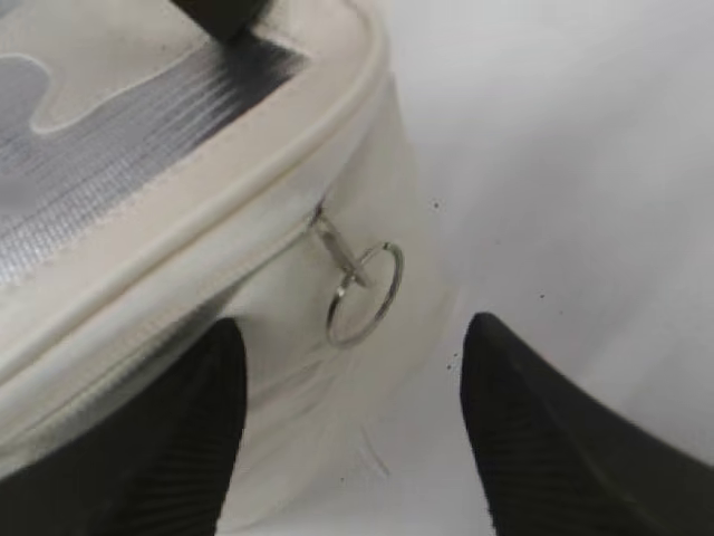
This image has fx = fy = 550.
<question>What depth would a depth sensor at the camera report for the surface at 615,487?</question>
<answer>I'd estimate 6.2 centimeters.</answer>
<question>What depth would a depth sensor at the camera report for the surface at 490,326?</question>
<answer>I'd estimate 10.9 centimeters.</answer>
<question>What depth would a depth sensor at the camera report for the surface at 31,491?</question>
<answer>I'd estimate 6.3 centimeters.</answer>
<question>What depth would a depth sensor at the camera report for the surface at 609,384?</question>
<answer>I'd estimate 16.5 centimeters.</answer>
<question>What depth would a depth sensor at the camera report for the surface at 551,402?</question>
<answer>I'd estimate 8.3 centimeters.</answer>
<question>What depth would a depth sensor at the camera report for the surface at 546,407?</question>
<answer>I'd estimate 8.2 centimeters.</answer>
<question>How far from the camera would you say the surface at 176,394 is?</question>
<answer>8.7 centimeters, roughly.</answer>
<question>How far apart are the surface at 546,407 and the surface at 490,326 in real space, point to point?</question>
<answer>Looks like 2.8 centimeters.</answer>
